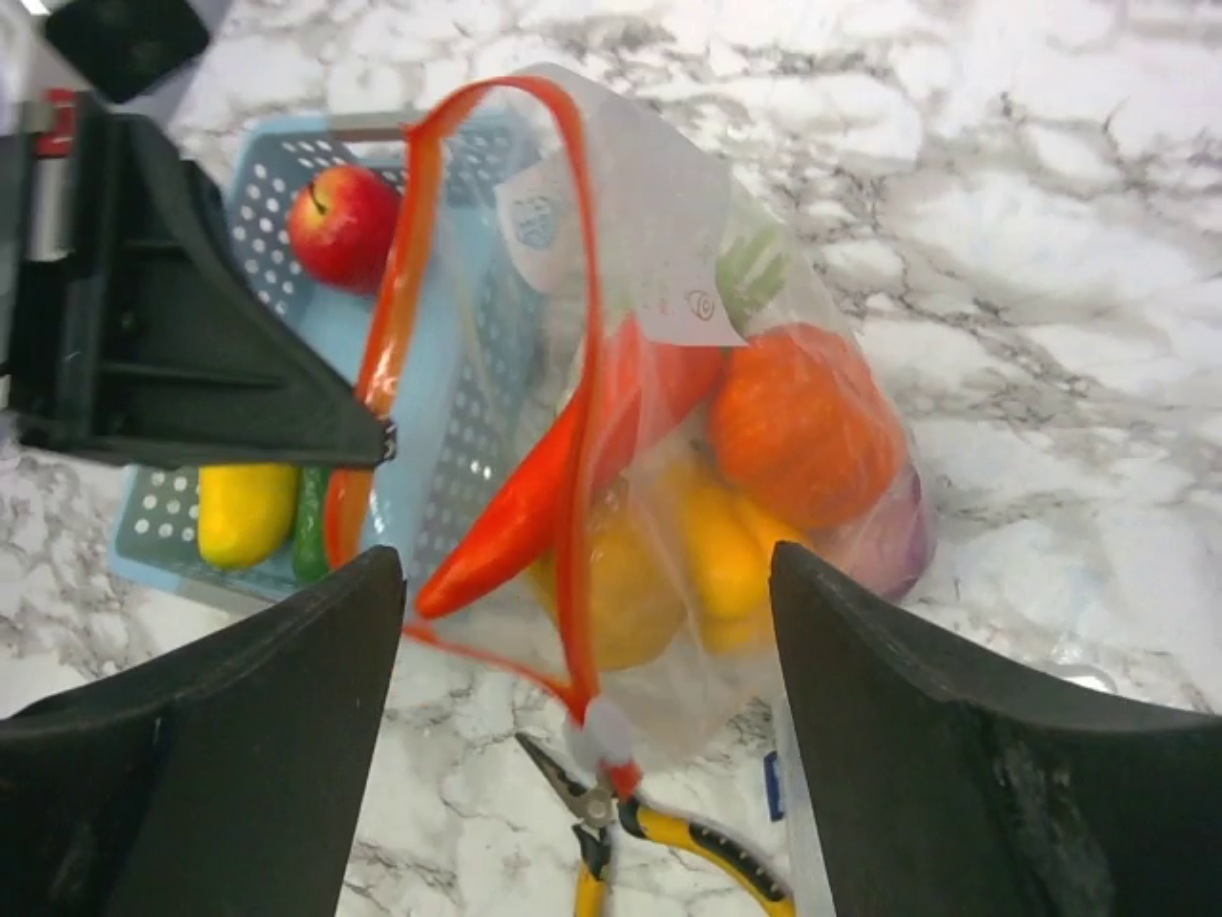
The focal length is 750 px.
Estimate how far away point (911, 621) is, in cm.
10.2
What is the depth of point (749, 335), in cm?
27.7
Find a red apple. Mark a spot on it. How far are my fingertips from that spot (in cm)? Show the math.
Where the fingertips would meet: pixel (585, 561), depth ≈ 14.9 cm
Red apple: pixel (344, 220), depth ≈ 45.4 cm
Ahead = object depth − fingertip depth = 45.4 − 14.9 = 30.5 cm
Right of the fingertips ≈ -15.9 cm
Down from the fingertips ≈ -16.7 cm
Total distance = √(ahead² + right² + down²) = √(30.5² + (-15.9)² + (-16.7)²) = 38.2 cm
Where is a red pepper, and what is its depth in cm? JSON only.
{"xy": [526, 516], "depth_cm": 23.8}
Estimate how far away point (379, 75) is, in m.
0.575
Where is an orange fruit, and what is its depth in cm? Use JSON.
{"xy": [802, 421], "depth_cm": 26.5}
